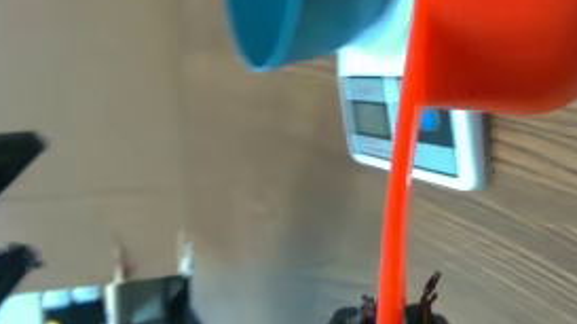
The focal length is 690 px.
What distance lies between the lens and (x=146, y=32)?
1.13m

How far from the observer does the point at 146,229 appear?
122.2 centimetres

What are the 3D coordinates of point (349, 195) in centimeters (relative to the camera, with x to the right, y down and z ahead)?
(5.0, 2.6, 54.4)

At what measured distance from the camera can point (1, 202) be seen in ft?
3.72

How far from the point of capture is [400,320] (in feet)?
0.26

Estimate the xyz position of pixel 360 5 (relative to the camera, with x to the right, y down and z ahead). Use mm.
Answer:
(38, -81, 351)

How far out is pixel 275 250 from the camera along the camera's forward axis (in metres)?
0.74

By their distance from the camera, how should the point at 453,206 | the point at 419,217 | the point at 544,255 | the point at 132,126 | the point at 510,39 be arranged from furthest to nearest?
1. the point at 132,126
2. the point at 419,217
3. the point at 453,206
4. the point at 544,255
5. the point at 510,39

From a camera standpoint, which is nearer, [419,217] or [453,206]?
[453,206]

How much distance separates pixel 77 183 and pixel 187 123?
0.19 metres

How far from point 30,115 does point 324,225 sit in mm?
658

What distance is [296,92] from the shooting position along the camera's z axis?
64.9 centimetres

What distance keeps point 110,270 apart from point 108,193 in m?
0.13

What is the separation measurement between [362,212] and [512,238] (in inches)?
7.38

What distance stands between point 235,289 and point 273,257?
0.609ft

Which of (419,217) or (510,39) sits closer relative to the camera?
(510,39)

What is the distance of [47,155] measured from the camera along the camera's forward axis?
1132 mm

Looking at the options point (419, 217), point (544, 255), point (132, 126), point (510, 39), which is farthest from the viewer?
point (132, 126)

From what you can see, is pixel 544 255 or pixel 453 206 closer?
pixel 544 255

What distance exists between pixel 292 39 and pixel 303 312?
379mm

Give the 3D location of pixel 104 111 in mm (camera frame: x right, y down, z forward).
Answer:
(-282, -83, 1143)

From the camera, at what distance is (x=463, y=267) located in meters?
0.39

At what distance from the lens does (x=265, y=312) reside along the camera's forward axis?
793 mm
